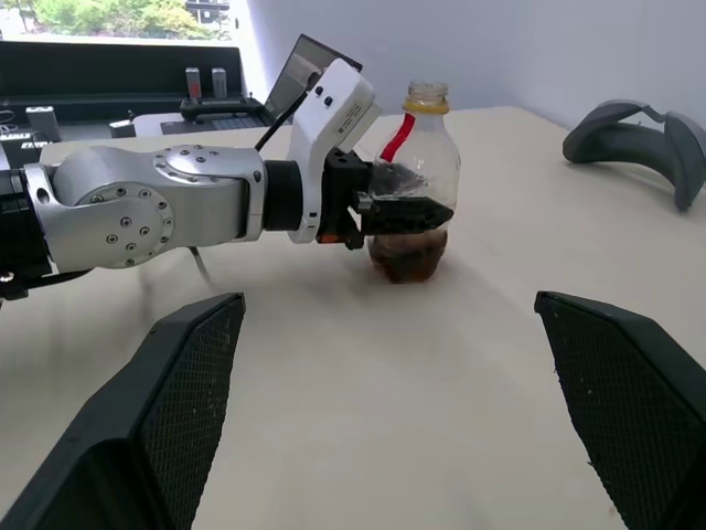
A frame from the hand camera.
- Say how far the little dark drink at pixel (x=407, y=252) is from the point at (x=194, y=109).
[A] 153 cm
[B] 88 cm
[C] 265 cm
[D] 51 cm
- [B] 88 cm
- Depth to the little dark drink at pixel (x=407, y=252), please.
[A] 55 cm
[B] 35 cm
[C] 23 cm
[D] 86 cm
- [B] 35 cm
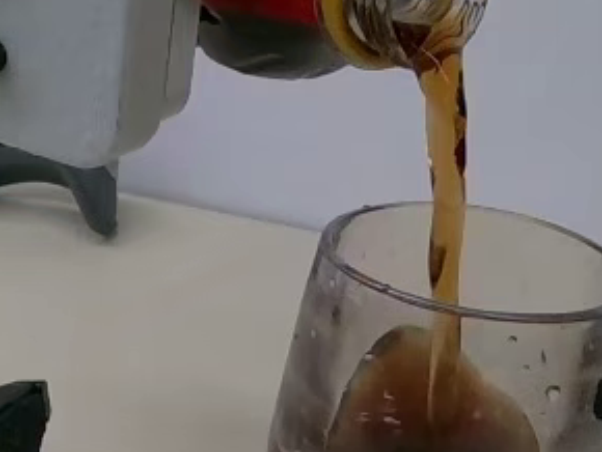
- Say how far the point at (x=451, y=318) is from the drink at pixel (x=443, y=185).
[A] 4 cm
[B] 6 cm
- [A] 4 cm
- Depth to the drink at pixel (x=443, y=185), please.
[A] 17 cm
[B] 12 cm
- [A] 17 cm
